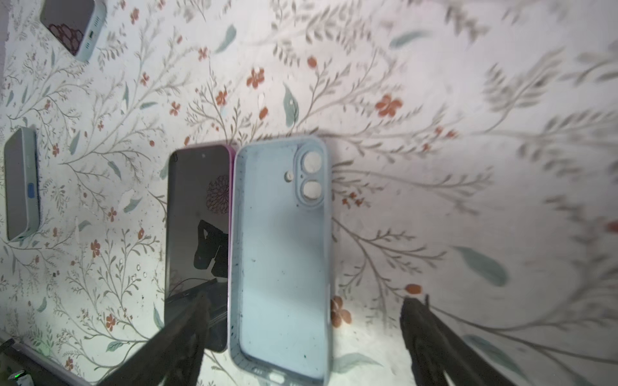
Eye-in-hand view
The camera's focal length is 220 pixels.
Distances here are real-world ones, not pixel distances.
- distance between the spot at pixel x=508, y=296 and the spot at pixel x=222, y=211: 179 mm
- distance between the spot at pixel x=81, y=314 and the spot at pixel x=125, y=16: 329 mm
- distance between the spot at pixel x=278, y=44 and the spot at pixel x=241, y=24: 46 mm
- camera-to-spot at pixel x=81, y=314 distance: 247 mm
